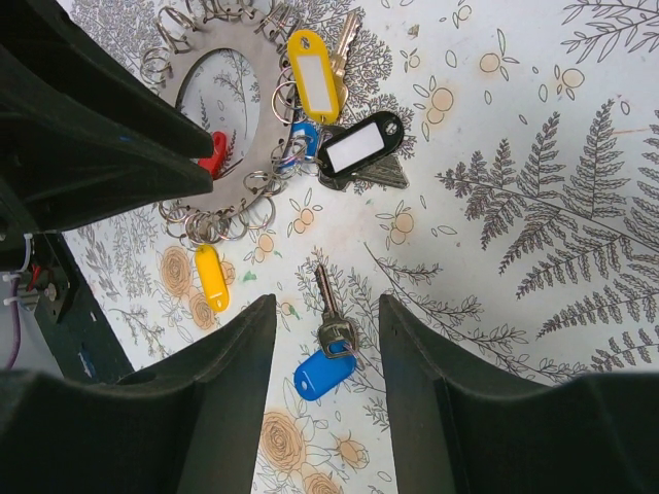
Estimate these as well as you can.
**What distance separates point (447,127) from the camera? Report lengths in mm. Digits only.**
186

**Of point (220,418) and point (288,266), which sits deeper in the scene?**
point (288,266)

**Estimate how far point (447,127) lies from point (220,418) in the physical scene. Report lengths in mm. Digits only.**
159

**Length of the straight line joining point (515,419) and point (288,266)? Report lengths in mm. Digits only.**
206

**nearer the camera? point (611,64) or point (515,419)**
point (515,419)

